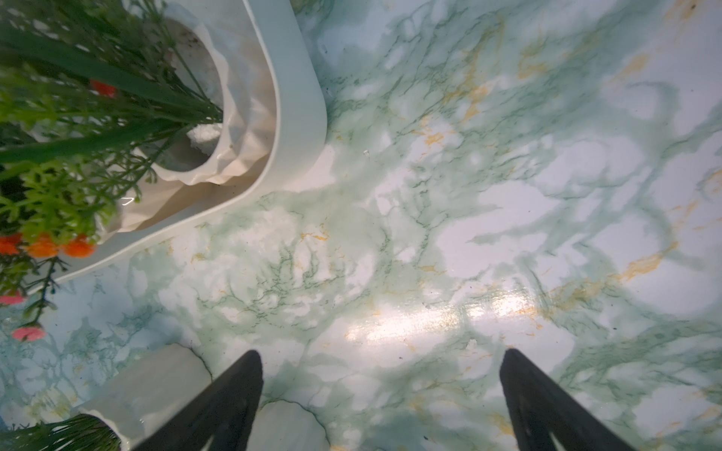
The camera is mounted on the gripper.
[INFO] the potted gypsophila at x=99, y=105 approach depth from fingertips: 39 millimetres
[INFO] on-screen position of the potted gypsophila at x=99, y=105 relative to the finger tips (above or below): above
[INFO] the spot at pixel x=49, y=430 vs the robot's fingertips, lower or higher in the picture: lower
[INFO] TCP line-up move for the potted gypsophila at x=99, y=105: left by 103 millimetres; up by 82 millimetres
